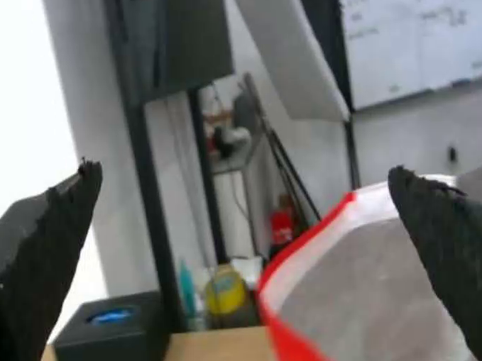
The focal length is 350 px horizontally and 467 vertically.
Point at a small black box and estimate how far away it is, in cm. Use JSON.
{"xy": [111, 347], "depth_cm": 64.6}
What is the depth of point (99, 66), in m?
0.850
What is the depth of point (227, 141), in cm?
204.9
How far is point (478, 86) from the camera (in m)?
2.417
